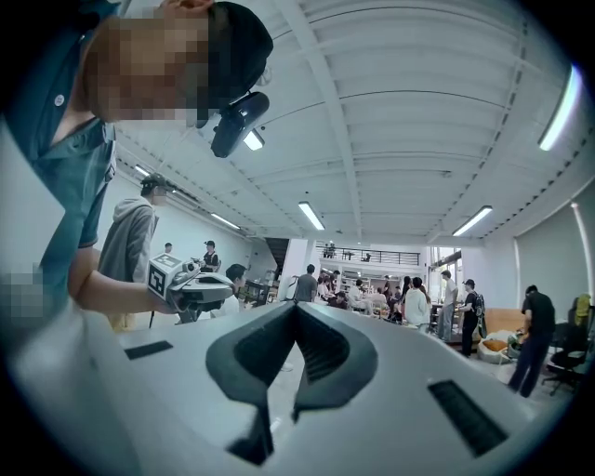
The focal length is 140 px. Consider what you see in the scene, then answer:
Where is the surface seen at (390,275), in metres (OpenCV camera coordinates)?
(3.508, 1.589, 5.008)

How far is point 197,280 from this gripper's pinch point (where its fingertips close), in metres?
0.286

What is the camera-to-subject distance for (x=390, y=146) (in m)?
1.236

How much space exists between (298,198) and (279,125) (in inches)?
59.91

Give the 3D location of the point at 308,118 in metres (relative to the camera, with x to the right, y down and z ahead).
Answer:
(0.040, -1.199, 1.165)

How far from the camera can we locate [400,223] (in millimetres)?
2833

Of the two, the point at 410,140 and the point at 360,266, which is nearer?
the point at 410,140

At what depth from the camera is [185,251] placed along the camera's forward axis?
3.383m

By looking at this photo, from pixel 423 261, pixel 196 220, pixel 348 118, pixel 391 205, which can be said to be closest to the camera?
pixel 348 118

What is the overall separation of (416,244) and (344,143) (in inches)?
135.28

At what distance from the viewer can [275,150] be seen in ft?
5.377

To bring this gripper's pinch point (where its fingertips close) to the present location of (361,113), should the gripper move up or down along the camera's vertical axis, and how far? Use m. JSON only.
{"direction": "up", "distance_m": 1.198}

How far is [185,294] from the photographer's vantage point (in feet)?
0.729

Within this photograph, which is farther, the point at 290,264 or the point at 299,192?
the point at 290,264

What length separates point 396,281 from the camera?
489.4 centimetres

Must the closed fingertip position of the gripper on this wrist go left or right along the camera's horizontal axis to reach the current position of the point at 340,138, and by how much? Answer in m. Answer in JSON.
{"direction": "right", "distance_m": 0.368}

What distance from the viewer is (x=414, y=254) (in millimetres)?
4793

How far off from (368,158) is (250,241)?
4516mm

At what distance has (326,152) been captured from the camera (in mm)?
1563

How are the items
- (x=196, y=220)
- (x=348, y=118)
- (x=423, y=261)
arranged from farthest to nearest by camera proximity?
(x=423, y=261) → (x=196, y=220) → (x=348, y=118)

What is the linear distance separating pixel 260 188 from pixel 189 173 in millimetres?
1626

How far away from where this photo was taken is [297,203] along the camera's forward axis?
2.896m

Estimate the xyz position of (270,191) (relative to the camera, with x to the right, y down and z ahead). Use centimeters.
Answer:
(-66.8, -89.1, 260.9)

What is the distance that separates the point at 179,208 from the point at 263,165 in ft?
10.759

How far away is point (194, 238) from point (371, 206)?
15.734 feet

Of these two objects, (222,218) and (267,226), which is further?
(267,226)

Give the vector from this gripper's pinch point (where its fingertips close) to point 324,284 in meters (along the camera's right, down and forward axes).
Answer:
(0.708, 1.593, 4.444)
